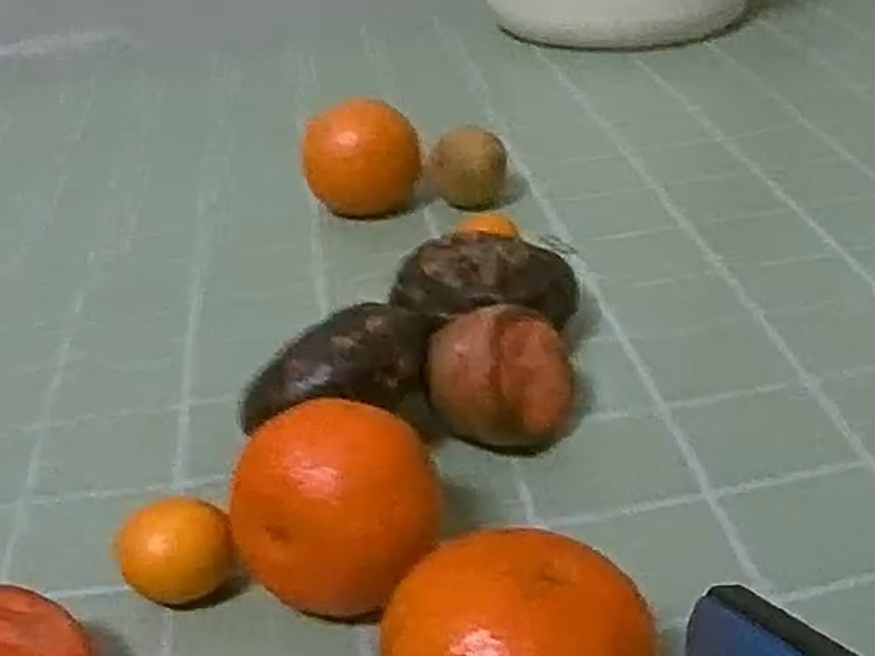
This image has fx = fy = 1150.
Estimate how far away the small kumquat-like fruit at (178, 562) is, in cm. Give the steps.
True size ≈ 2.2 cm
Edge pixels: (160, 500), (191, 606)
Size in pixels = √((191 - 160)² + (606 - 500)²) = 110 px
Depth = focal length · true size / size in pixels = 1150 · 2.2 / 110 = 23.0 cm
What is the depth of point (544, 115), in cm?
44.6
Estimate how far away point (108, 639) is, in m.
0.219
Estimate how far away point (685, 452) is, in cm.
24.5
